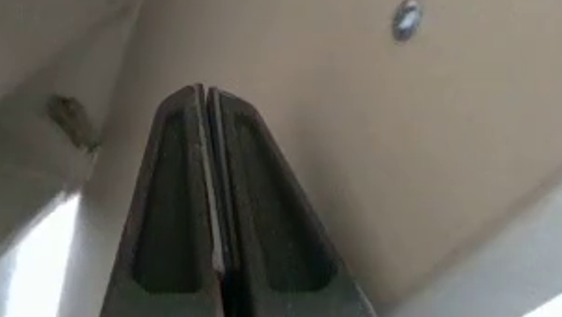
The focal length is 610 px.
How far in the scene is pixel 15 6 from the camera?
41.4 centimetres

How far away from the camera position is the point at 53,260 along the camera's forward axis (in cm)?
68.8

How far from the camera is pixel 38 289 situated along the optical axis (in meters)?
0.669

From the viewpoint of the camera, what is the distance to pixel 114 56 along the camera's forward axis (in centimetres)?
50.8

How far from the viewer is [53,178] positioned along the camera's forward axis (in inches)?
25.32

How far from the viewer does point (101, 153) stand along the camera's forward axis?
0.565m

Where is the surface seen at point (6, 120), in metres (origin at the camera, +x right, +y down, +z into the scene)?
(-0.295, -0.041, 0.608)

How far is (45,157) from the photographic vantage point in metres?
0.629

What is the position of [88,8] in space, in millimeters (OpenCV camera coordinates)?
(-151, -118, 453)

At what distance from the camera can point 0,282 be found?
647 millimetres

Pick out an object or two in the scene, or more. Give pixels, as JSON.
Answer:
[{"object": "screw", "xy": [408, 17]}]
